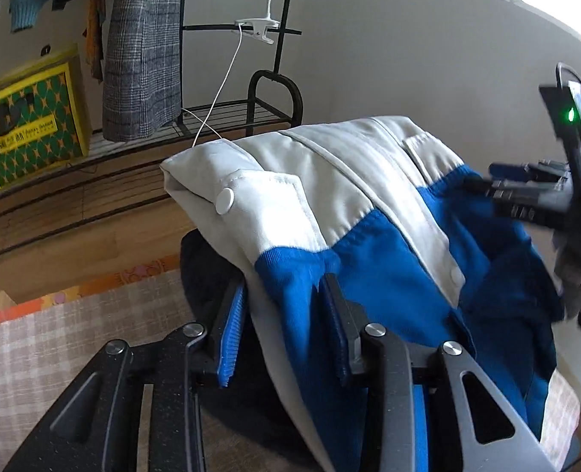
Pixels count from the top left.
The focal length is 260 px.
In this image, the depth of the spot at pixel (437, 116) is roughly 69.6 centimeters.
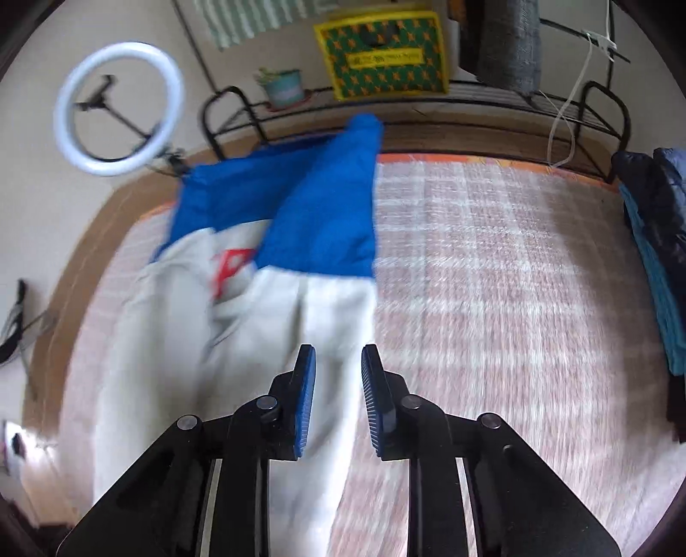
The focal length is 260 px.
In this image, the depth of the spot at pixel (410, 330) is roughly 18.2 centimeters.
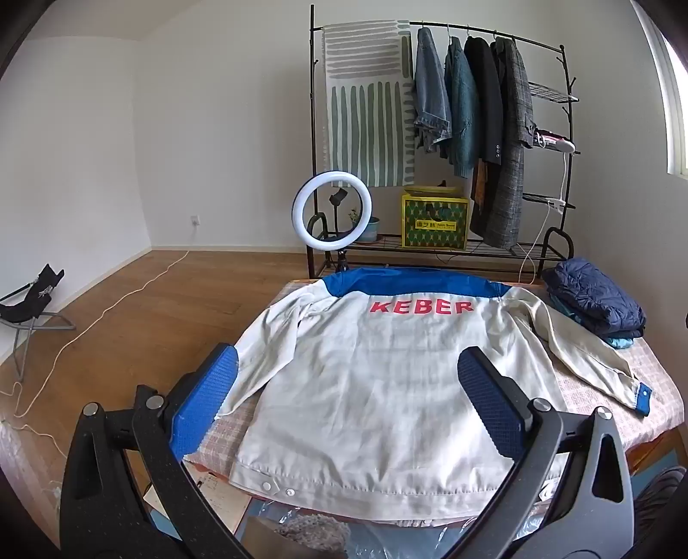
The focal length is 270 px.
In this image, the depth of the spot at pixel (426, 164) is roughly 124.2 centimeters.
